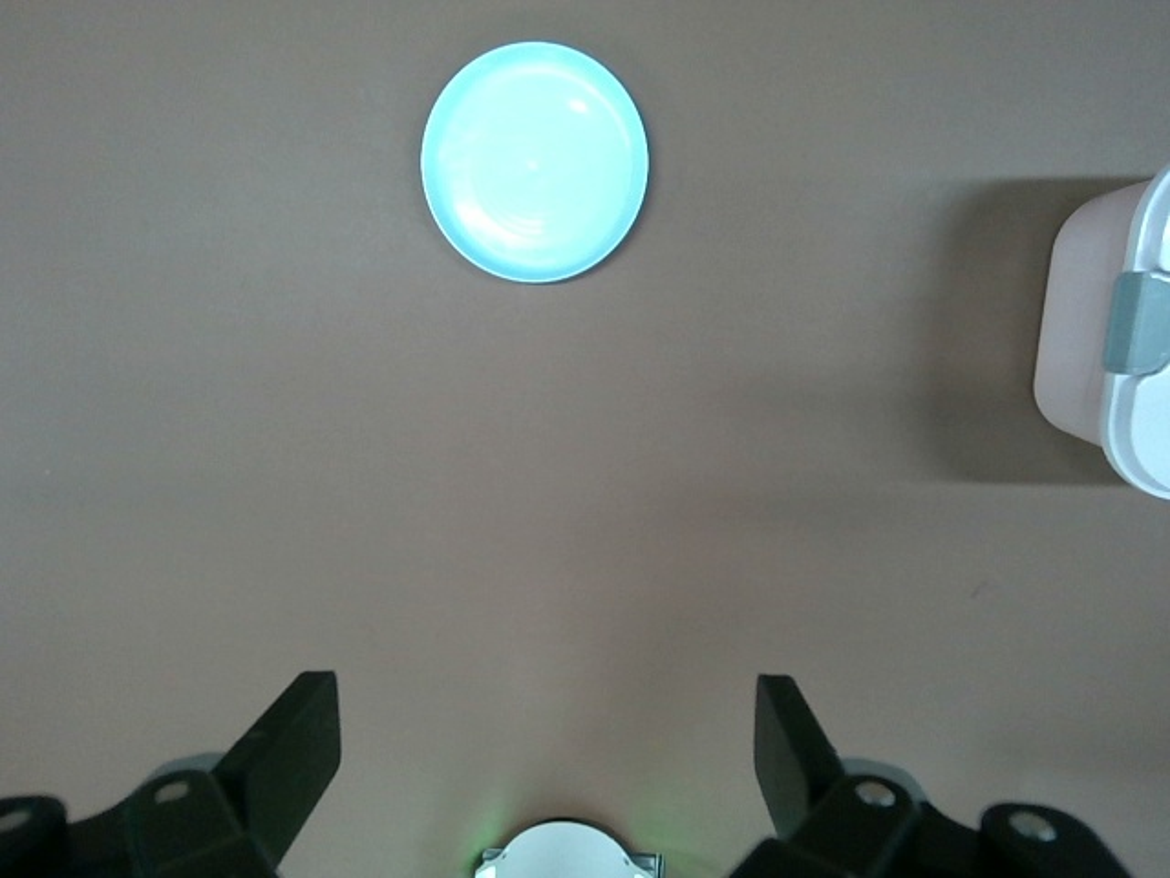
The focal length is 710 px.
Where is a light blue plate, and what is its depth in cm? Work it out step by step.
Position in the image: (534, 141)
Opposite edges: (482, 268), (587, 57)
Size in pixels = √((587 - 482)² + (268 - 57)²) = 236 px
True size ≈ 18.6 cm
Depth = focal length × true size / size in pixels = 710 × 18.6 / 236 = 56.0 cm
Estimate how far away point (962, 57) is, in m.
0.56
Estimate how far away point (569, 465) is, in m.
0.64
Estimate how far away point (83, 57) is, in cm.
58.6
